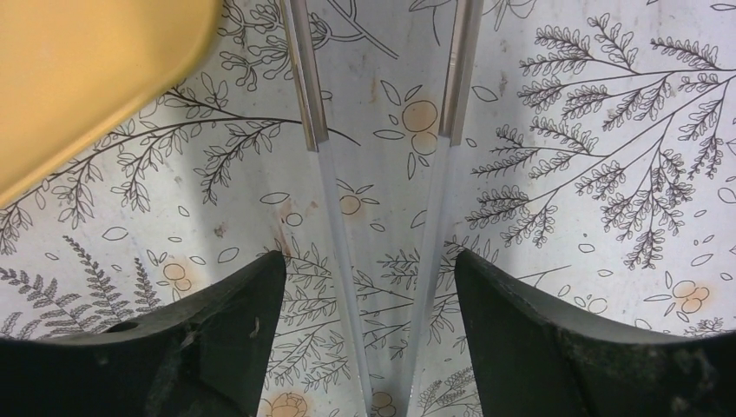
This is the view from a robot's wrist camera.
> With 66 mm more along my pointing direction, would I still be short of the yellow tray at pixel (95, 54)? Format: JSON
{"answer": false}
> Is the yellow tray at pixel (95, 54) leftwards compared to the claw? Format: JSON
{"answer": true}
